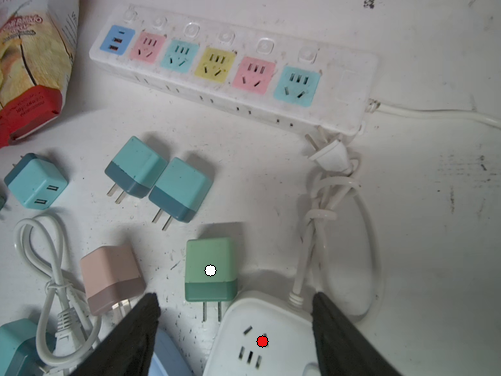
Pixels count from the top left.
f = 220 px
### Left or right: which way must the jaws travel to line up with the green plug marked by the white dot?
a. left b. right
a

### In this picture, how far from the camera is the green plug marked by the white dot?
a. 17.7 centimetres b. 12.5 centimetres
a

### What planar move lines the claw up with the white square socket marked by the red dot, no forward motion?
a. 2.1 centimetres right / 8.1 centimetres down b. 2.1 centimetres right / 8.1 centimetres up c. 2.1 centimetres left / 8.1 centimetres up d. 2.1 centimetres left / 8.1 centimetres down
a

